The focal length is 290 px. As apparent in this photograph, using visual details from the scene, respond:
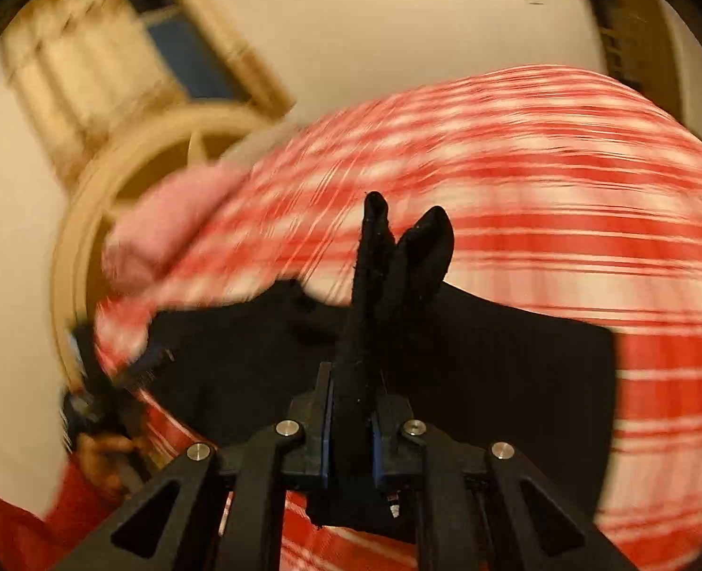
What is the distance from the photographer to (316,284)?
0.399 meters

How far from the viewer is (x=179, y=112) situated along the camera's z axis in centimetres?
114.2

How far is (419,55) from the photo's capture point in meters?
1.450

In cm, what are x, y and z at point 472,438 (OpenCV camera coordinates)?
(8.8, 10.9, 17.5)

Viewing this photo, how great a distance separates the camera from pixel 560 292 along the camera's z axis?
222mm

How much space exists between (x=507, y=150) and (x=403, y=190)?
208mm

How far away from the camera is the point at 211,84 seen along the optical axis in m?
1.408

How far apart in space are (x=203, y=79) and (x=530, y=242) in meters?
2.040

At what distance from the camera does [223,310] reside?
0.420m

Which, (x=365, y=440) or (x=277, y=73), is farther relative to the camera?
(x=277, y=73)

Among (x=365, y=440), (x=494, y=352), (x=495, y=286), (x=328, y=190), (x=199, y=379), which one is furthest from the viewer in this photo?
(x=328, y=190)

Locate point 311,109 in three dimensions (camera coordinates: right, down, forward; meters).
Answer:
(-0.274, -1.263, 1.798)

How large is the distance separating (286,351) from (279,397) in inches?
2.31

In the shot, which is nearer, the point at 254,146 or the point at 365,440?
the point at 365,440

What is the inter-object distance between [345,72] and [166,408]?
2.078 meters

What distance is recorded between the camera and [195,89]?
1308mm

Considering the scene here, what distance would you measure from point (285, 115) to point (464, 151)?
172.0 centimetres

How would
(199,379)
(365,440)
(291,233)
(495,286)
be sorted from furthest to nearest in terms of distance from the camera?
(291,233), (199,379), (495,286), (365,440)

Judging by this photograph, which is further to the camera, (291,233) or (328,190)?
(328,190)

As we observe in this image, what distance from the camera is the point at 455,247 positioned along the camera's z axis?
1.057 feet

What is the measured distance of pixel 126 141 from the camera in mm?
925

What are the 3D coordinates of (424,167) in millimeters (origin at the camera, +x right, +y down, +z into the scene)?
(138, -222, 504)

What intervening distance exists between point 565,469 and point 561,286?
168 millimetres
